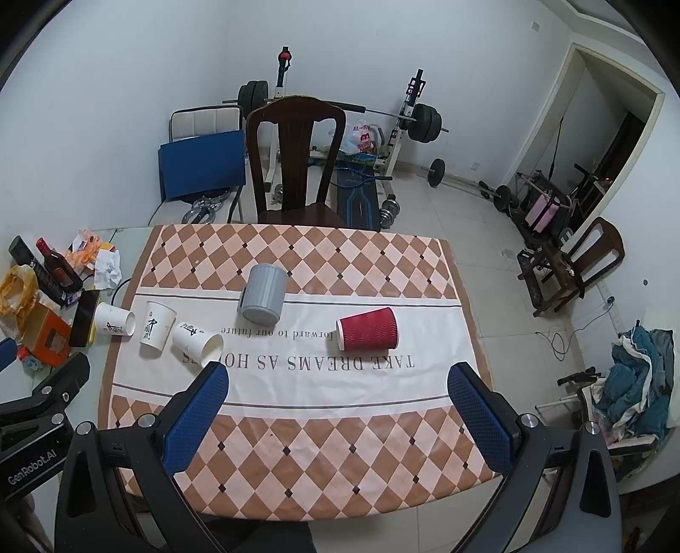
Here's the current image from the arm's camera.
<question>Which of the red ribbed cup at pixel (374, 329) or the black disc at pixel (437, 167) could the wrist camera touch with a longer straight move?</question>
<answer>The black disc.</answer>
<question>In a horizontally flipped copy of this image, which side of the black disc at pixel (437, 167) would the white paper cup at pixel (204, 346) be on, right or left?</question>
<answer>Right.</answer>
<question>Measuring horizontal pixel position from the image's left edge, is the black disc at pixel (437, 167) farther from that edge than the white paper cup at pixel (204, 346)?</question>
<answer>Yes.</answer>
<question>If a fog effect that thickens with distance were added to this image, which of the black disc at pixel (437, 167) or the red ribbed cup at pixel (374, 329) would look more washed out?</question>
<answer>The black disc.</answer>
